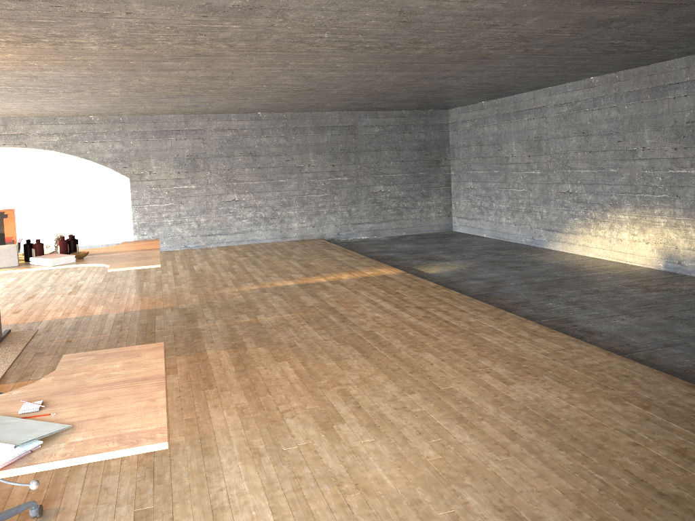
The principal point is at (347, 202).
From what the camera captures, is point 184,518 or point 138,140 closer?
point 184,518

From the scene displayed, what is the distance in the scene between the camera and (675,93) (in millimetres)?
7213

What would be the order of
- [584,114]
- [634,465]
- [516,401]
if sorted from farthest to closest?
[584,114], [516,401], [634,465]

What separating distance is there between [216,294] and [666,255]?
5.55 meters

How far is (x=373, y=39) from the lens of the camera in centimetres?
526

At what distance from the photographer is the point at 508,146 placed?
1070cm

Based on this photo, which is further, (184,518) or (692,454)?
(692,454)

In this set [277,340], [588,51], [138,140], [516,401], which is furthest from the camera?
[138,140]

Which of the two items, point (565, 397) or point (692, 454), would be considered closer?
point (692, 454)

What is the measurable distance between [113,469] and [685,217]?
6818 millimetres

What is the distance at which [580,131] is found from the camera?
29.1 feet

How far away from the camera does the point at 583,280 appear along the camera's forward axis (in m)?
7.18

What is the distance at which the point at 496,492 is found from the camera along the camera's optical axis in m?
2.55

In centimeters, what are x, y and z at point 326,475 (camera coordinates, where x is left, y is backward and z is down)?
(10, -276, 126)

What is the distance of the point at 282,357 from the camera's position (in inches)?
178

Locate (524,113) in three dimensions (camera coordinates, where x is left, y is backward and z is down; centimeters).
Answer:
(-300, -1017, -151)

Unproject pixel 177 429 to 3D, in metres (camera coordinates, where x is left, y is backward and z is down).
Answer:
(0.95, -3.33, 1.27)

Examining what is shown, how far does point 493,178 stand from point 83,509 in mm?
9645

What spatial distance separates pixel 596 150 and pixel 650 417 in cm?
599

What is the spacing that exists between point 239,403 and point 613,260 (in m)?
6.44

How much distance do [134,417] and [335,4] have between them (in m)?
3.10

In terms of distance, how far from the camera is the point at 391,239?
39.0ft

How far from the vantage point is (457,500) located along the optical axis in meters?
2.51
